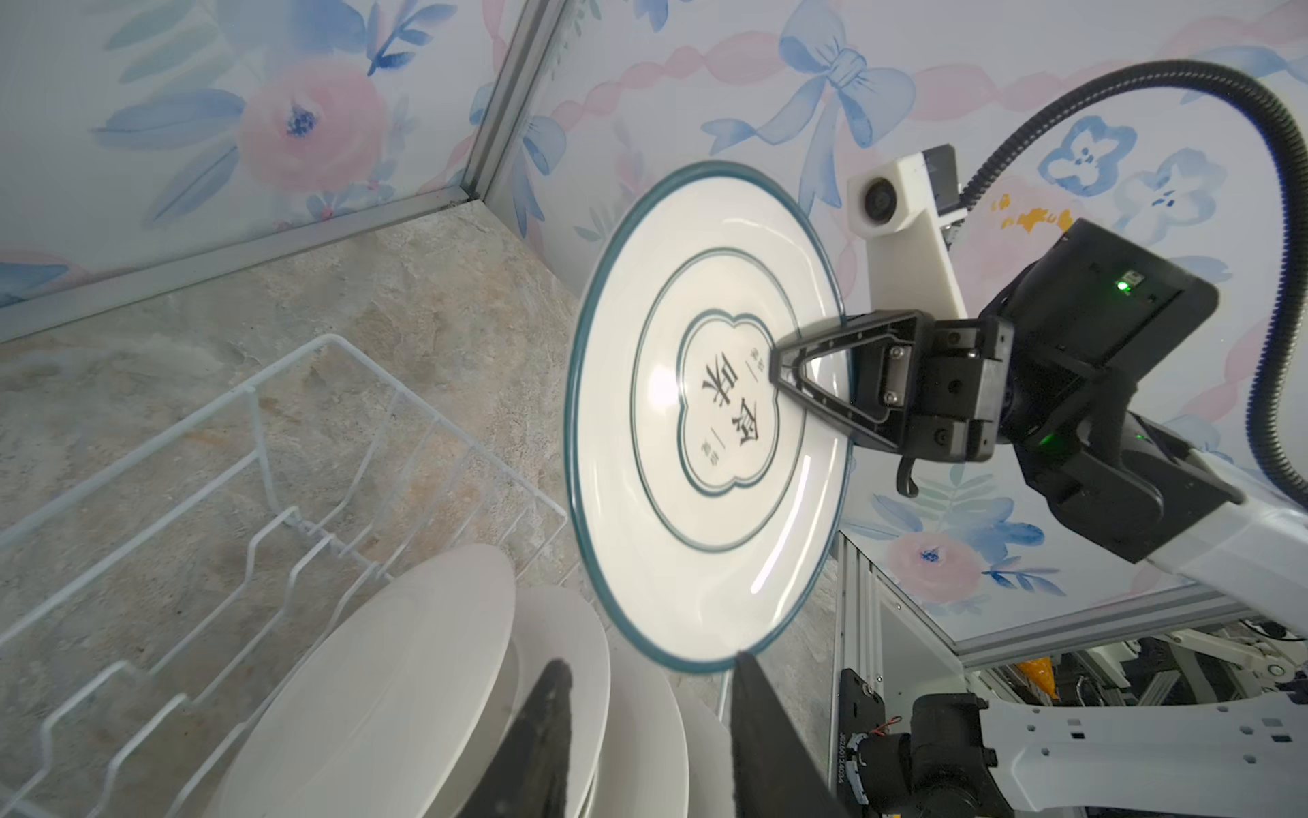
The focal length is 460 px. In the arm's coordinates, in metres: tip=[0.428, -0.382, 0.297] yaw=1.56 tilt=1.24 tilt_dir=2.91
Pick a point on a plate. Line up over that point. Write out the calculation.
Plate: at (710, 470)
Going straight down, the gripper lands at: (468, 754)
Gap right in the image ≈ 0.048 m
Gap up in the image ≈ 0.081 m
Image right, in the arm's axes = (cos(yaw), sin(yaw)) = (cos(1.56), sin(1.56)) = (0.011, 1.000)
Image up, in the arm's axes = (-sin(yaw), cos(yaw)) = (-1.000, 0.011)
Move = gap right · image right + gap up · image up = 0.048 · (0.011, 1.000) + 0.081 · (-1.000, 0.011) = (-0.080, 0.049) m
New position = tip + move = (0.428, -0.382) + (-0.080, 0.049) = (0.348, -0.333) m
Distance to move = √((-0.080)² + 0.049²) = 0.094 m
Lined up already (within 0.02 m)? 0.094 ≥ 0.02, so no
